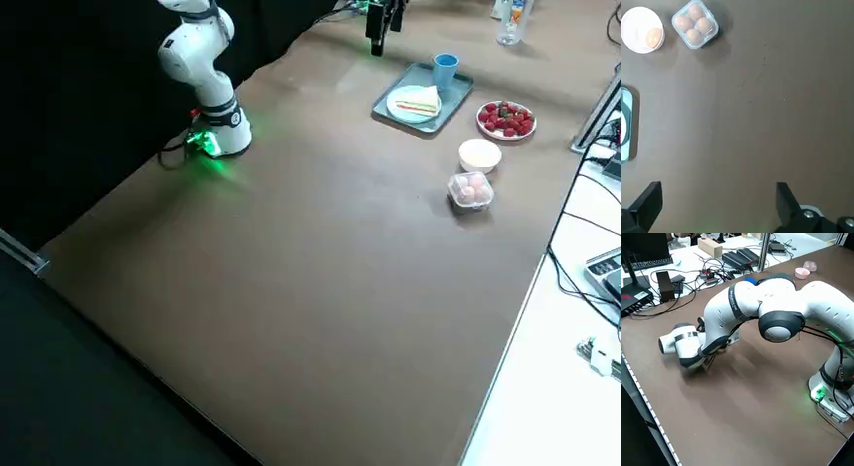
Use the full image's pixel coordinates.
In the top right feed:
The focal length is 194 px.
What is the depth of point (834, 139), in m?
0.603
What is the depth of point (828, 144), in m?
0.606
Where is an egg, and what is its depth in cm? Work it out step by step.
Position in the image: (653, 37)
Opposite edges: (650, 47), (656, 27)
Apparent size = √((656 − 650)² + (47 − 27)²) = 21 px
Real size ≈ 5.8 cm
Distance from the camera = focal length × real size ÷ apparent size = 194 × 5.8 ÷ 21 = 53.6 cm
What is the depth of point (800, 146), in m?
0.609
